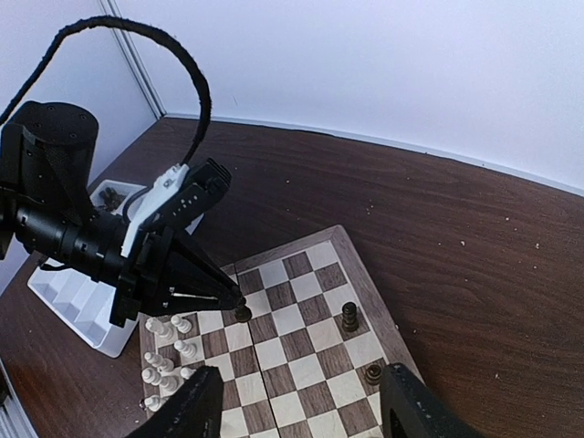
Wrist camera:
Q: how far is the hand from the square wooden chessboard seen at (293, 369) at the finger tips
Give it in m. Roughly is fine. Answer in a sentence.
A: I estimate 0.21 m.
